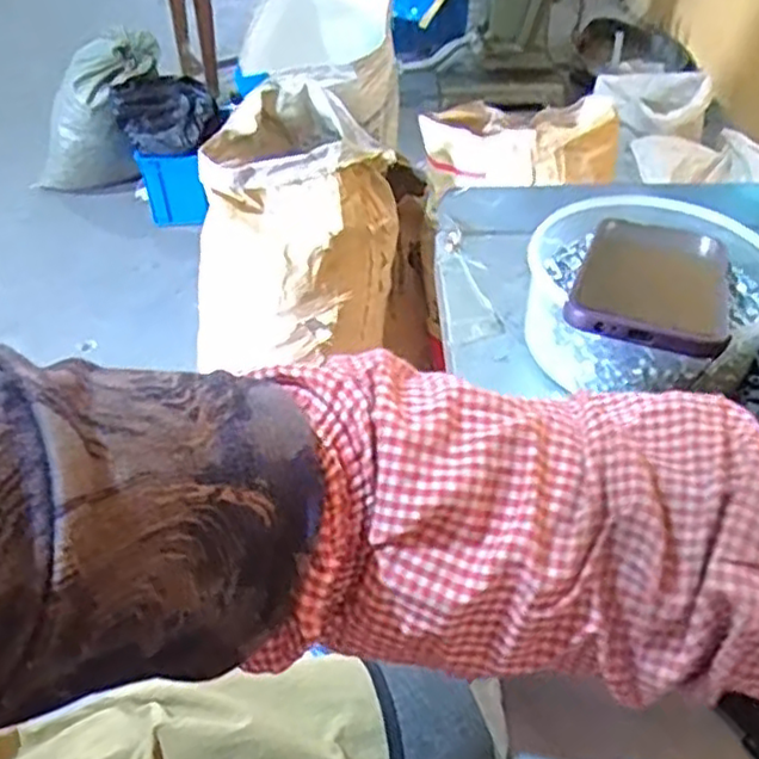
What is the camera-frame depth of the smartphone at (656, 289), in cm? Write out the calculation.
Edge pixels: (567, 298), (731, 337)
True size across the view: about 9.8 cm
Apparent size = sqrt((731 - 567)^2 + (337 - 298)^2) = 169 px
Focal length: about 770 px
Depth = focal length * true size / apparent size = 770 * 9.8 / 169 = 44.7 cm
